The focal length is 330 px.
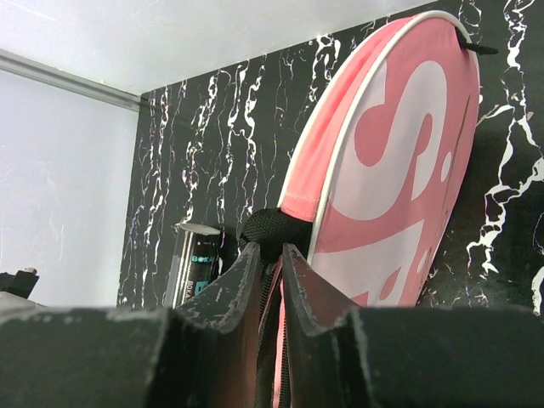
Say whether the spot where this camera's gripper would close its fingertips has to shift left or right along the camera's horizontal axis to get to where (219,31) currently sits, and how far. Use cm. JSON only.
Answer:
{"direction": "left", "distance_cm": 7.7}

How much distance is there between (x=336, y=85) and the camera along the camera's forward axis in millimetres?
143

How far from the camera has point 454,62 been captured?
0.630 ft

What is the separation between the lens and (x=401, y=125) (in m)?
0.171

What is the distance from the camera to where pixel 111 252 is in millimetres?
784

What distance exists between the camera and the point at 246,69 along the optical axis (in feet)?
1.780

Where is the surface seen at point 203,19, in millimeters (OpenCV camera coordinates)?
(-96, -251, 441)

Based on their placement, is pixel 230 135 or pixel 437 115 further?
pixel 230 135

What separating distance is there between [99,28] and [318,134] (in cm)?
50.0

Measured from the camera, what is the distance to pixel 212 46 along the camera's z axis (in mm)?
510

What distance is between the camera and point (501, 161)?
30.3 centimetres

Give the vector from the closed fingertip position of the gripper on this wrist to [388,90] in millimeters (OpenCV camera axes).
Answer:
(54, -74, 4)

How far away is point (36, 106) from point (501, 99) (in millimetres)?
774

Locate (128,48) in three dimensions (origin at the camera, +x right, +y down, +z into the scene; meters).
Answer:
(-0.240, -0.262, 0.540)

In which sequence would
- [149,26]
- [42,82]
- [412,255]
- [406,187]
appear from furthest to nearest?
1. [42,82]
2. [149,26]
3. [412,255]
4. [406,187]

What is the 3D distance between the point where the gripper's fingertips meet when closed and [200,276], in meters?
0.388

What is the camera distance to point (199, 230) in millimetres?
513

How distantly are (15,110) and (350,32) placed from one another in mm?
629

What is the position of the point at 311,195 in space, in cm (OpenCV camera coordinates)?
(1.5, -0.5, 14.2)

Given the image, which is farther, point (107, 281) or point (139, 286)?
point (107, 281)

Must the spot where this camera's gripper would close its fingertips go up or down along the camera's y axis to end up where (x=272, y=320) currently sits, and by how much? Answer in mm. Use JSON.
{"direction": "down", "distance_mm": 27}

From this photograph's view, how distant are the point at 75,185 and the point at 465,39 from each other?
2.484 feet

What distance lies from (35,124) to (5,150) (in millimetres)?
74

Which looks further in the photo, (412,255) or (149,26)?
(149,26)

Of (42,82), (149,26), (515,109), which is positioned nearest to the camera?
(515,109)

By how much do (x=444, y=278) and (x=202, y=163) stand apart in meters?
0.428

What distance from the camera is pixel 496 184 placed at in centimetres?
30.4
